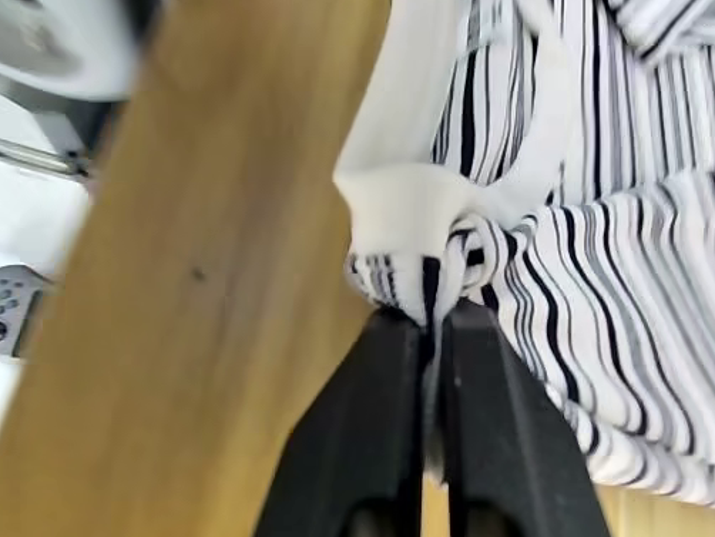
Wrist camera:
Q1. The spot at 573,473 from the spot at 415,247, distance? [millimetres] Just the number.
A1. 48

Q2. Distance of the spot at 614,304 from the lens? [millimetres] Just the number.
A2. 139

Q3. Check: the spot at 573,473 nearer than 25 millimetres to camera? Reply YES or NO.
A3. NO

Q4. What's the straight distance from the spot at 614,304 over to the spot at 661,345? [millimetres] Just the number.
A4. 23

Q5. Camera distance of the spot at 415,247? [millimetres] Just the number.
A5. 87

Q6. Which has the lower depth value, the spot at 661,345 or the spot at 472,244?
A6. spot at 472,244

